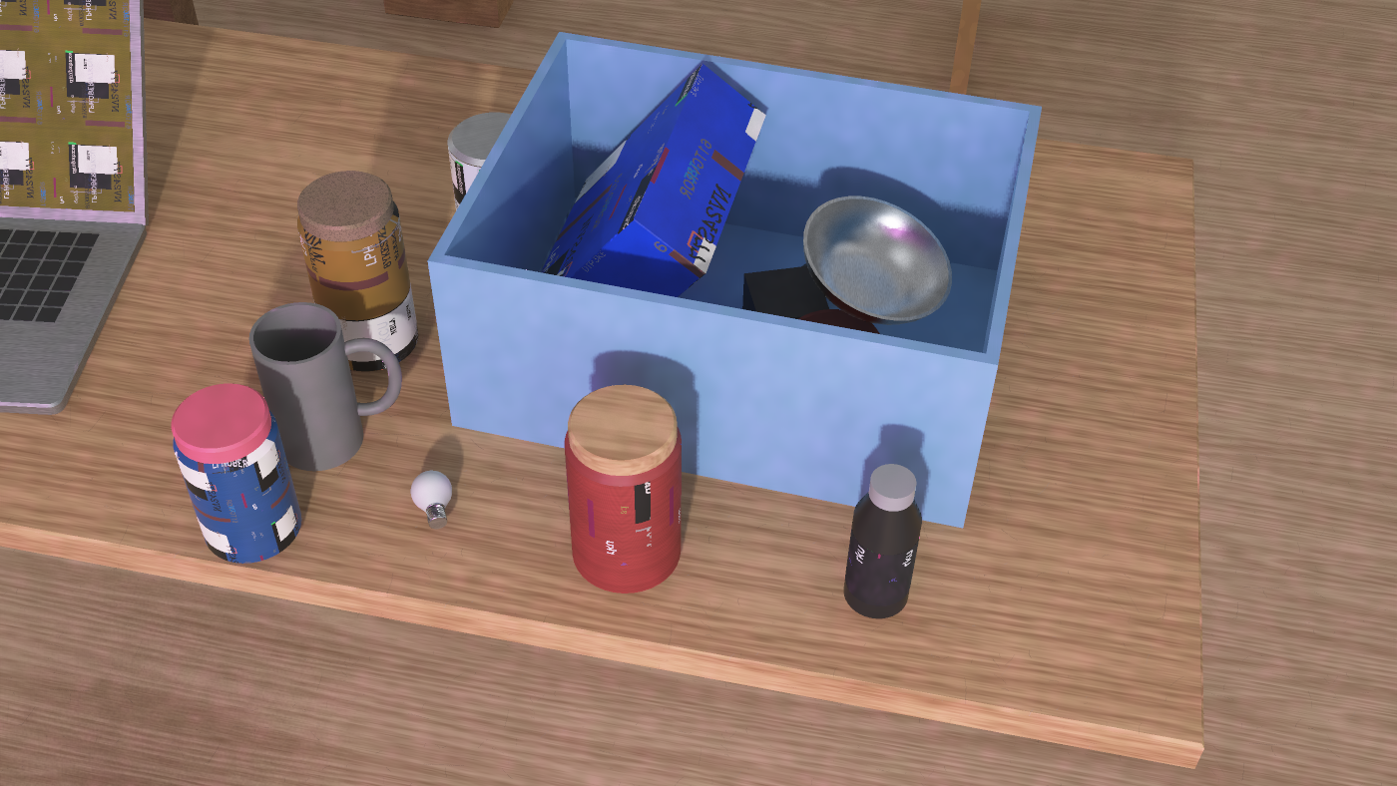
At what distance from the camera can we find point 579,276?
3.798ft

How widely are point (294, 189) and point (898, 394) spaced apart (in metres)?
0.640

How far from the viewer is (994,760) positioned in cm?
185.5

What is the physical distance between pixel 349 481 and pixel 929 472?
1.419 ft

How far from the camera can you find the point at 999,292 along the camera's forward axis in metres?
1.070

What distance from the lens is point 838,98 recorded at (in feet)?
4.118

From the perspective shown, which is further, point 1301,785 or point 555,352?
point 1301,785

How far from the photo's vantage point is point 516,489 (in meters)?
1.163

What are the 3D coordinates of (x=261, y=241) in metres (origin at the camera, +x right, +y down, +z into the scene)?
(-0.383, -0.133, 1.357)

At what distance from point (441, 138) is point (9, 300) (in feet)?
1.345

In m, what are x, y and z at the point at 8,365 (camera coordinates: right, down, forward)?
(-0.549, -0.022, 1.231)

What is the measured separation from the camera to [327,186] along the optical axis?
3.841 ft

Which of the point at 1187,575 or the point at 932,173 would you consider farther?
the point at 932,173

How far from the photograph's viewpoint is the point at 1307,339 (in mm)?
2371

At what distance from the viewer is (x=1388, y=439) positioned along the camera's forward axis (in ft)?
7.311

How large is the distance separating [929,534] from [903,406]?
0.395ft
